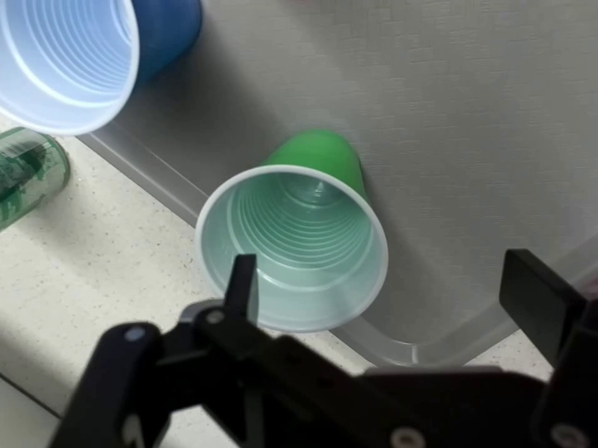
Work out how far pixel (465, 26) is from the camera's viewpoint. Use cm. 26.7 centimetres
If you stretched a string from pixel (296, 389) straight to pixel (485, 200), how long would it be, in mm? 270 millimetres
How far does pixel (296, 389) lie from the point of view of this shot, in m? 0.081 metres
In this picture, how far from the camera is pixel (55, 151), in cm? 33.5 centimetres
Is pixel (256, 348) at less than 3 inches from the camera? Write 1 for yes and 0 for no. 0
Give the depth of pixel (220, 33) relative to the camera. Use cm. 28.8 centimetres
